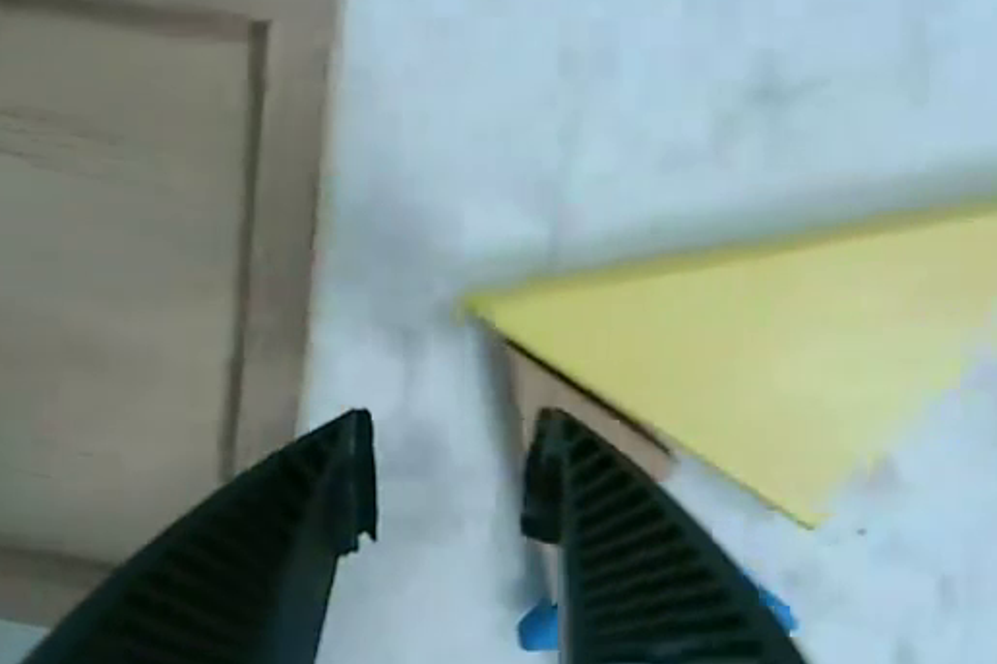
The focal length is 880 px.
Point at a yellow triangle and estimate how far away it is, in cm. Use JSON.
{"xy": [779, 357], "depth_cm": 14.7}
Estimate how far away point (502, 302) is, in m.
0.152
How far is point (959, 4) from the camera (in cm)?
13.4
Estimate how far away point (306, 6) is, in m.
0.151
